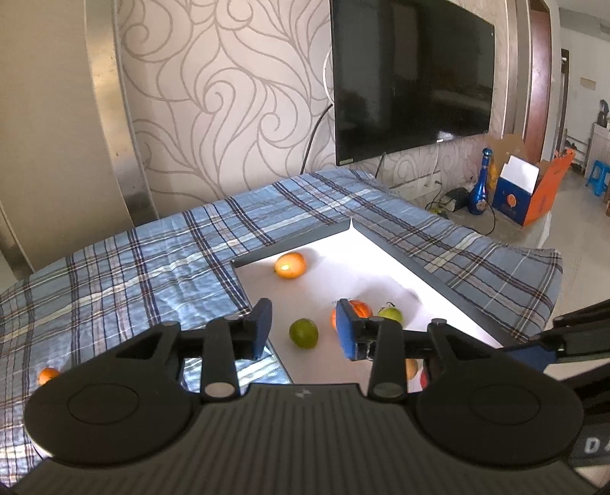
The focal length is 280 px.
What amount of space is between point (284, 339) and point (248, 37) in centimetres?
60.3

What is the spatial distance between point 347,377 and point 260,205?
358 mm

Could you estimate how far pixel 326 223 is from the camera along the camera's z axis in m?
0.452

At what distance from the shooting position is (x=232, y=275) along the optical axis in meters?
0.366

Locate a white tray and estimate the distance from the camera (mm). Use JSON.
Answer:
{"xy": [336, 274], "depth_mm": 347}

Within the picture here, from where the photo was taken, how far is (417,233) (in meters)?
0.416

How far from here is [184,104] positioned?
515mm

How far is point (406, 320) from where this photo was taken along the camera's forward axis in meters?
0.277

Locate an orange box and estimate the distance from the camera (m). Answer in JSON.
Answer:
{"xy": [529, 197], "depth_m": 0.985}

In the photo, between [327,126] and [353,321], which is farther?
[327,126]

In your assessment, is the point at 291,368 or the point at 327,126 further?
the point at 327,126

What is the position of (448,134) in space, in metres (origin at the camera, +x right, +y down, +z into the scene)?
(0.537, -0.392, 0.917)

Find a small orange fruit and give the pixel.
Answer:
[48, 375]

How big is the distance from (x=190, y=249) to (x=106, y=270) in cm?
14.8

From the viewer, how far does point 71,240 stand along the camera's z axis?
449 millimetres

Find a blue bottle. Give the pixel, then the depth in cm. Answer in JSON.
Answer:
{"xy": [481, 187], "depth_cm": 109.4}

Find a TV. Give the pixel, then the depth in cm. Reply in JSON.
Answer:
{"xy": [412, 76], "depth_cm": 69.2}

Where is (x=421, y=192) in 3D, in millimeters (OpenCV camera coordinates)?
(477, -191, 1093)

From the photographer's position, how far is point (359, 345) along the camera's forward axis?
0.106 metres

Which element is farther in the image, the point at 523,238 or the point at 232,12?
the point at 523,238

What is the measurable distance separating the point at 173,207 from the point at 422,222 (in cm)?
52.6

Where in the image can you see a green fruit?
(390, 314)

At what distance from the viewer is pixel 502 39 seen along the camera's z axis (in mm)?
962
